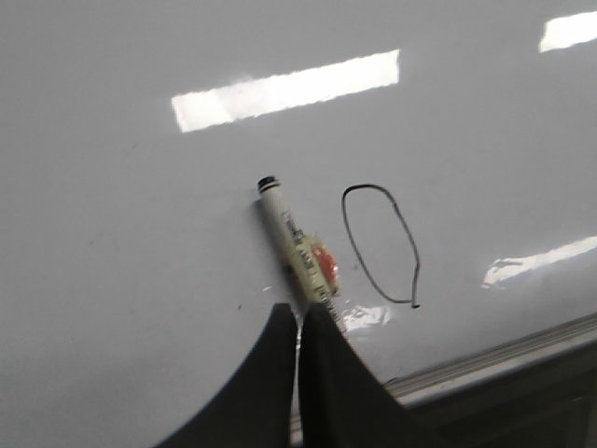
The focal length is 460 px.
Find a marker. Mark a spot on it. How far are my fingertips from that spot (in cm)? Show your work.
Where the fingertips would meet: at (297, 336), depth ≈ 11.6 cm
Marker: at (303, 252), depth ≈ 29.6 cm
Ahead = object depth − fingertip depth = 29.6 − 11.6 = 18.0 cm
Right of the fingertips ≈ 0.3 cm
Down from the fingertips ≈ -0.3 cm
Total distance = √(ahead² + right² + down²) = √(18.0² + 0.3² + (-0.3)²) = 18.0 cm
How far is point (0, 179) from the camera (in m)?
0.292
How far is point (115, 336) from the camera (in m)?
0.276
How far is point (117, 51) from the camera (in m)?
0.334
